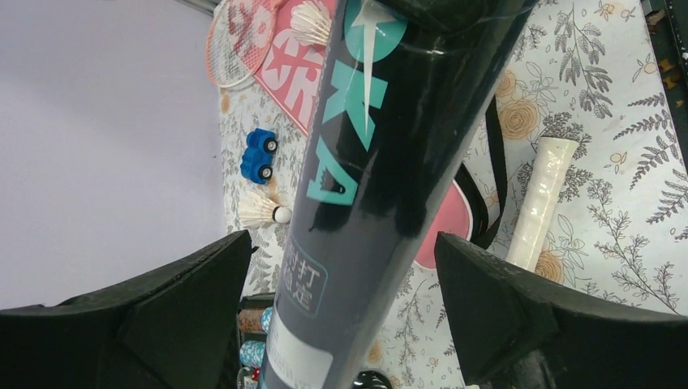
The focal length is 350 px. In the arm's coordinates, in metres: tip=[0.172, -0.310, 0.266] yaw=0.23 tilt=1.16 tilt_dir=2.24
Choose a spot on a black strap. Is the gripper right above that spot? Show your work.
Black strap: at (486, 238)
Spot straight below the gripper: (340, 242)
Offset right in the image: about -0.034 m (as if seen from straight overhead; perspective puts the point's pixel right of the landing spot)
Offset up in the image: about 0.000 m
Image right, in the arm's axes = (cos(yaw), sin(yaw)) = (cos(0.23), sin(0.23)) = (0.974, 0.228)
Image up, in the arm's axes = (-sin(yaw), cos(yaw)) = (-0.228, 0.974)
Move = offset right * image right + offset up * image up = -0.034 * (0.974, 0.228) + 0.000 * (-0.228, 0.974) = (-0.033, -0.008) m
Target = tip + move = (0.172, -0.310) + (-0.033, -0.008) = (0.139, -0.318) m
Length of the move = sqrt((-0.033)^2 + (-0.008)^2) = 0.034 m
Lined up (within 0.02 m)? 0.034 >= 0.02, so no
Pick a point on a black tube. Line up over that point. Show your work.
Black tube: at (380, 168)
Spot straight below the gripper: (340, 242)
Offset right in the image: about 0.033 m
Offset up in the image: about 0.026 m
Image right, in the arm's axes = (cos(yaw), sin(yaw)) = (cos(0.23), sin(0.23)) = (0.974, 0.228)
Image up, in the arm's axes = (-sin(yaw), cos(yaw)) = (-0.228, 0.974)
Move = offset right * image right + offset up * image up = 0.033 * (0.974, 0.228) + 0.026 * (-0.228, 0.974) = (0.026, 0.033) m
Target = tip + move = (0.172, -0.310) + (0.026, 0.033) = (0.198, -0.277) m
Length of the move = sqrt(0.026^2 + 0.033^2) = 0.042 m
Lined up before the move (within 0.02 m)? 0.042 >= 0.02, so no
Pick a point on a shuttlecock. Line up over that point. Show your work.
Shuttlecock: at (261, 211)
Spot straight below the gripper: (340, 242)
Offset right in the image: about -0.391 m
Offset up in the image: about 0.041 m
Image right, in the arm's axes = (cos(yaw), sin(yaw)) = (cos(0.23), sin(0.23)) = (0.974, 0.228)
Image up, in the arm's axes = (-sin(yaw), cos(yaw)) = (-0.228, 0.974)
Move = offset right * image right + offset up * image up = -0.391 * (0.974, 0.228) + 0.041 * (-0.228, 0.974) = (-0.390, -0.049) m
Target = tip + move = (0.172, -0.310) + (-0.390, -0.049) = (-0.218, -0.359) m
Length of the move = sqrt((-0.390)^2 + (-0.049)^2) = 0.393 m
Lined up before the move (within 0.02 m)? 0.393 >= 0.02, so no
